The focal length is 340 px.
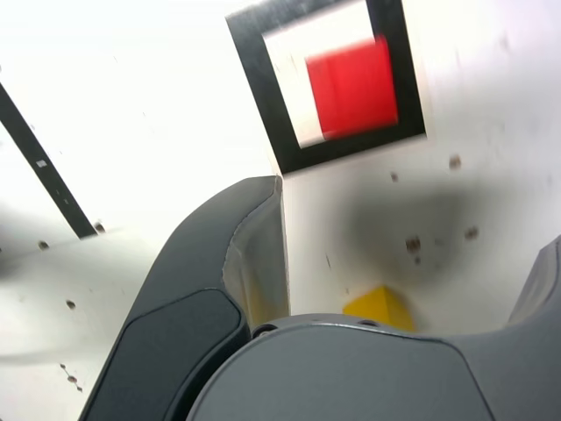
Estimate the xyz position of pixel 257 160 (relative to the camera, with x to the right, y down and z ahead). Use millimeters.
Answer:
(-14, -36, 240)

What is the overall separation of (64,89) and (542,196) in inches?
13.05

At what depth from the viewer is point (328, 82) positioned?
0.691 feet

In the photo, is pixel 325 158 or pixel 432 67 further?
pixel 325 158

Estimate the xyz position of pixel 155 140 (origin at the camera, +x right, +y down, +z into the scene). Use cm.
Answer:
(-8.7, -5.0, 24.4)

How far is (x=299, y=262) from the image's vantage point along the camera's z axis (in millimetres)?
272

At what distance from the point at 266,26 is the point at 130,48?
90 mm

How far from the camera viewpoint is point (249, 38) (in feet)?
0.676

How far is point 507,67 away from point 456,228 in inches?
4.16

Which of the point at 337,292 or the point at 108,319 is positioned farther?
the point at 108,319

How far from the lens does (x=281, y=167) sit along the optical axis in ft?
0.785

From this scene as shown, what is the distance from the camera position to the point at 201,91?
0.735ft

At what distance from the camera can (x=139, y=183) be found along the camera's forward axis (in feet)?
0.857

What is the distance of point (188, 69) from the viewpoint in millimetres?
219

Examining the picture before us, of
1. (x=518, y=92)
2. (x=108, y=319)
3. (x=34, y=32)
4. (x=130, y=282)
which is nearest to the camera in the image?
(x=518, y=92)

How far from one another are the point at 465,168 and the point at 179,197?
202mm

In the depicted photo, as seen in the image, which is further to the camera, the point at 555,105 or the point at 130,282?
the point at 130,282

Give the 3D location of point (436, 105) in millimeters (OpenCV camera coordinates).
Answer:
(97, -64, 208)

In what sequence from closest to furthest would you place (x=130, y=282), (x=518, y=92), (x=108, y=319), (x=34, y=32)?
(x=518, y=92) < (x=34, y=32) < (x=130, y=282) < (x=108, y=319)

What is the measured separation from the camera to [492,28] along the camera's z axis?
0.613 feet

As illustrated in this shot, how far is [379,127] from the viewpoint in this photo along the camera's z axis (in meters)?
0.218

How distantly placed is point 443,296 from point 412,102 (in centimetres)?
15.3

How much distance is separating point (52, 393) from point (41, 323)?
117mm
